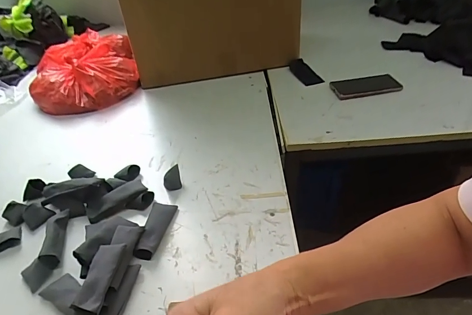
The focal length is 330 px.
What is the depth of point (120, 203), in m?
0.559
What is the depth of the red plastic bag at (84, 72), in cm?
92.0
